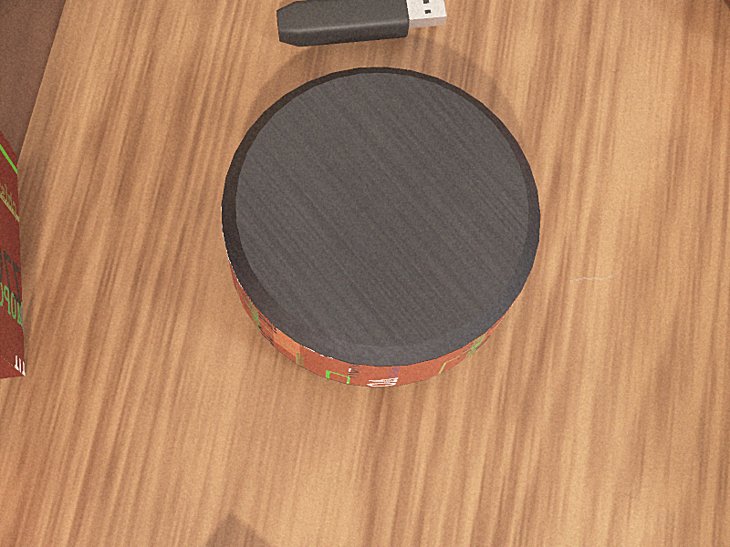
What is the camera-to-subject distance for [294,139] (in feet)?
0.919

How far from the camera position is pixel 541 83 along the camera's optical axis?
12.93 inches

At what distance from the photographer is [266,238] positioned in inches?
10.68

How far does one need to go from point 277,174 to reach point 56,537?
0.113 m

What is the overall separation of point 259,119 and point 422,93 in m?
0.045

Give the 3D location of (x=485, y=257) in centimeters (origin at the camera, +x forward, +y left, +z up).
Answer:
(27.3, -3.1, 0.4)

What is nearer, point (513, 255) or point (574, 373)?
point (513, 255)

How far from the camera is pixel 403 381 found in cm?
28.8

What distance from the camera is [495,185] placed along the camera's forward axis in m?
0.279

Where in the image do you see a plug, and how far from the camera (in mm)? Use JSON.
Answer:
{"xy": [355, 20], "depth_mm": 320}

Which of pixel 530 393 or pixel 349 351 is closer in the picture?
pixel 349 351

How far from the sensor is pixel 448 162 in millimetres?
280

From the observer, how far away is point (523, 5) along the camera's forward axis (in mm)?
337

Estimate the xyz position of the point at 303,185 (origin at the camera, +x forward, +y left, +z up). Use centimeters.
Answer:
(27.6, 1.6, 2.3)

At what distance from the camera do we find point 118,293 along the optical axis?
30.1 cm

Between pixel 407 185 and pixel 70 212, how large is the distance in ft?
0.334

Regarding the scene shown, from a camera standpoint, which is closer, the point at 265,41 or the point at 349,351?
the point at 349,351

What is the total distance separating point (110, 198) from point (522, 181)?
0.120 m
